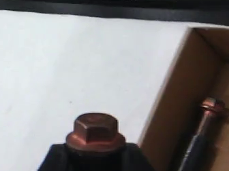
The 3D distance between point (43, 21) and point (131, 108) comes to 8.9in.
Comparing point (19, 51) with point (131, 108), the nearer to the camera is point (131, 108).
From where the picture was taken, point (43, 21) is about 18.3in away.
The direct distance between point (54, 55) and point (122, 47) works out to 4.1in.
